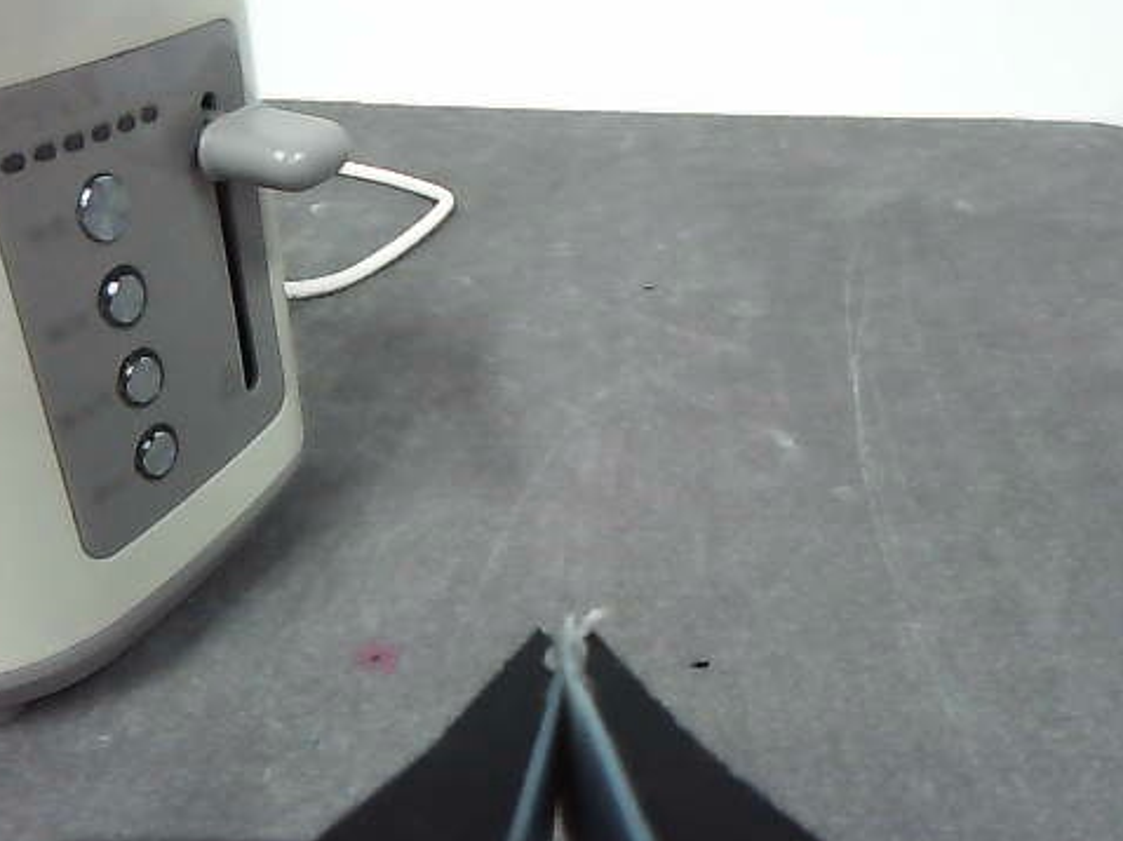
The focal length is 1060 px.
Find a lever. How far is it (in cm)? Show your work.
Location: (259, 144)
Opposite edges: (201, 136), (345, 157)
Span in pixels = sqrt((345 - 201)**2 + (157 - 136)**2) = 146 px
Physical span ~ 3.2 cm
Distance = focal length * physical span / span in pixels = 1060 * 3.2 / 146 = 23.2 cm
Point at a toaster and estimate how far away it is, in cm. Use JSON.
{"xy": [59, 414], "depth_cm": 22.6}
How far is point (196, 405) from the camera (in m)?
0.27
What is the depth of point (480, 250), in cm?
52.0
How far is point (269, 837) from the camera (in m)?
0.24
